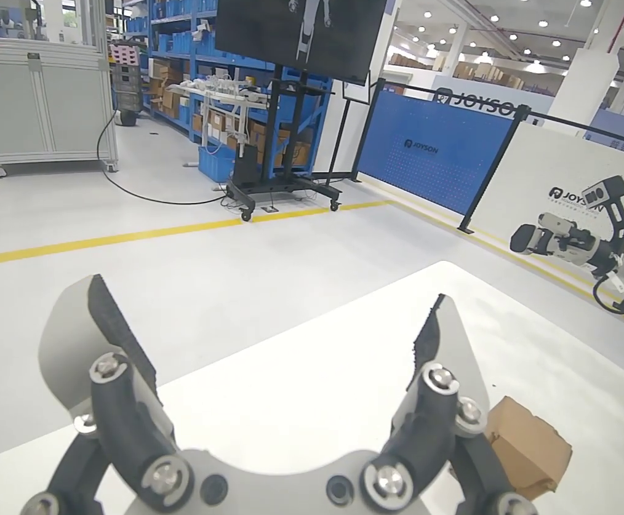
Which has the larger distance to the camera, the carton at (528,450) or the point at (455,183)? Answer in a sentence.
Of the carton at (528,450) and the point at (455,183), the camera is farther from the point at (455,183).

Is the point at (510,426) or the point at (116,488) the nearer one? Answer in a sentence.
Of the point at (510,426) and the point at (116,488), nearest the camera position is the point at (116,488).

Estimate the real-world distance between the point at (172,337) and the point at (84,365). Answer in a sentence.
The point at (172,337) and the point at (84,365) sit about 1200 mm from each other.

